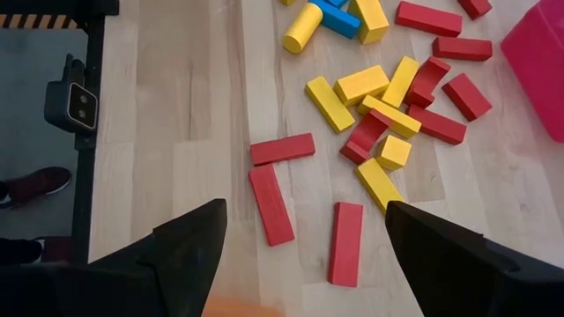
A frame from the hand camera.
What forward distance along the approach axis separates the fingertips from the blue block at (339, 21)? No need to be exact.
about 321 millimeters
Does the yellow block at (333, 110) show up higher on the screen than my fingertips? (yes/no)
yes
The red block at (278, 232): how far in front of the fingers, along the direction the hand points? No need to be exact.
about 175 millimeters
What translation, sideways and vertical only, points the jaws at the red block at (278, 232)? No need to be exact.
left: 15 millimeters and down: 131 millimeters
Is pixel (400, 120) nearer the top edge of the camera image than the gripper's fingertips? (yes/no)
yes
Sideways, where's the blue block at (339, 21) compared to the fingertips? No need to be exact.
right: 64 millimeters
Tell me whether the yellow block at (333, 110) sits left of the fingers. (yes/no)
no
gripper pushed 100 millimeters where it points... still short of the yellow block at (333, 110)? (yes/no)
yes
